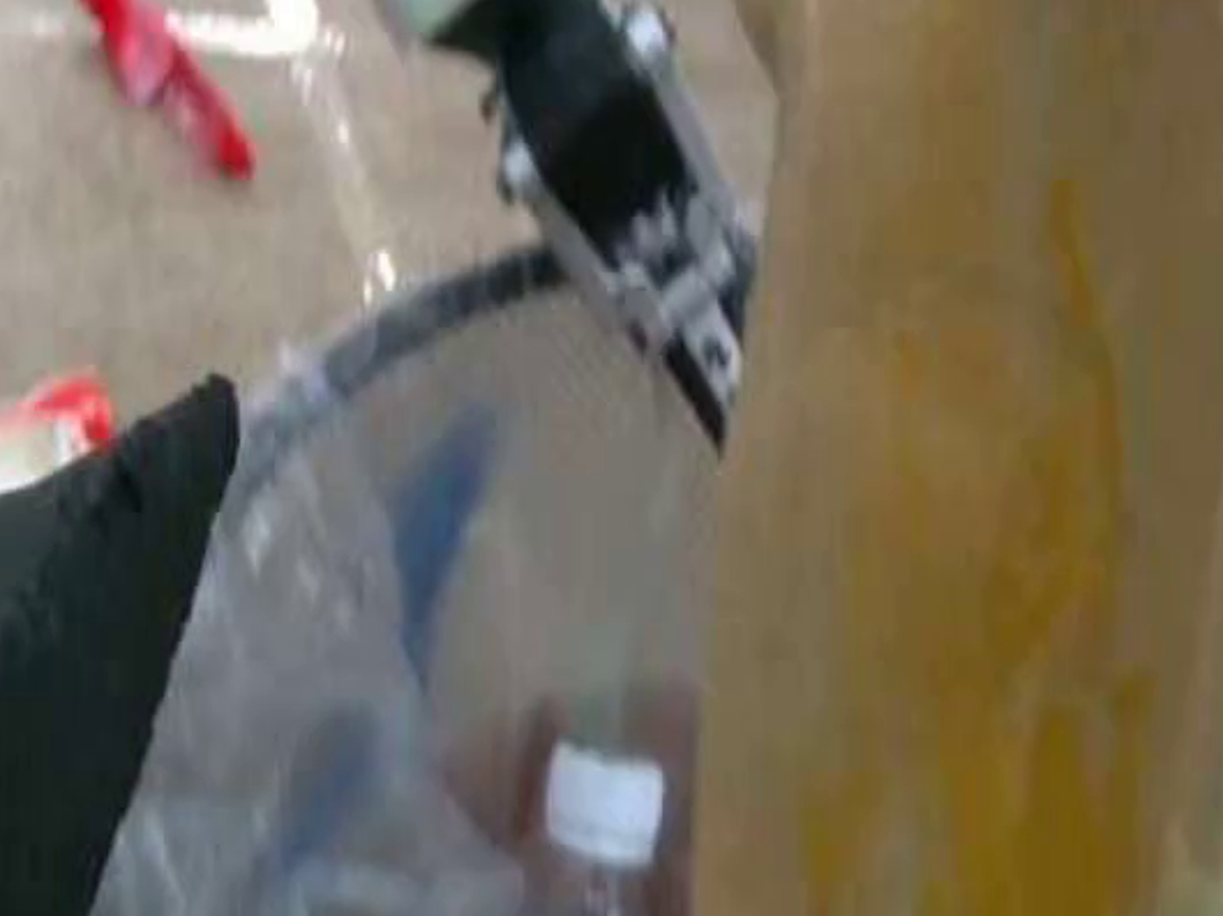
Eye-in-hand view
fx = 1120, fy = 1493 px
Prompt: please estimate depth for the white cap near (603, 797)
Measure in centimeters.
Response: Around 30.1 centimeters.

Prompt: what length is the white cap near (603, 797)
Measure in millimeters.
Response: Looks like 32 millimeters.

